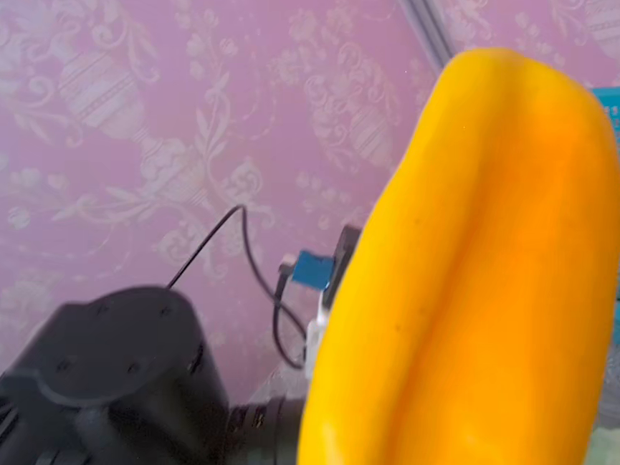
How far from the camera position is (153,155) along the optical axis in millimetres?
694

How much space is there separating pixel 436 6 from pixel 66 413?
810mm

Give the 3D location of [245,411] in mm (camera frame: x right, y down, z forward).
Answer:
(-30, 87, 262)

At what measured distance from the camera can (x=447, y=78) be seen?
0.276 feet

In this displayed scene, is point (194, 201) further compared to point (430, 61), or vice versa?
point (430, 61)

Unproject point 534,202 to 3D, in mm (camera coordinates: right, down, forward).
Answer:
(35, -4, 70)

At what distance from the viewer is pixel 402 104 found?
0.857m

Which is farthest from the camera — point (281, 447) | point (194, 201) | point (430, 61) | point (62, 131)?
point (430, 61)

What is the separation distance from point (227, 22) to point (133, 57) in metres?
0.131

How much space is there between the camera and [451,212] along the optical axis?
0.230 feet

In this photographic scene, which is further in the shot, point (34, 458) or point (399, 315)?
point (34, 458)

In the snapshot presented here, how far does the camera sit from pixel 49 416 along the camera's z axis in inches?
8.81

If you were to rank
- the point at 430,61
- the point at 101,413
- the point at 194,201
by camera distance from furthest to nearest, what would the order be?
the point at 430,61 > the point at 194,201 > the point at 101,413

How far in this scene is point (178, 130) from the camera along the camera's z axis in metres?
0.702

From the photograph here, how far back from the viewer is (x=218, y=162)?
731 millimetres

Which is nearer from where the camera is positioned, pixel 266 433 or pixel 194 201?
pixel 266 433

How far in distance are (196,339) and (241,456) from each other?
0.065 meters

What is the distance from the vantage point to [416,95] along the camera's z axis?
0.869 m

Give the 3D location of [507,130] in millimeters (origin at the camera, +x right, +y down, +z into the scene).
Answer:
(33, -16, 76)

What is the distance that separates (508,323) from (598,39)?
0.726 metres

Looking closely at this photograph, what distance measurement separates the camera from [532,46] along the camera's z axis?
716 mm

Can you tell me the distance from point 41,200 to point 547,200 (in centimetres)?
67.4

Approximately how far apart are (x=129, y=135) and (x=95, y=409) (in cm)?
53.2
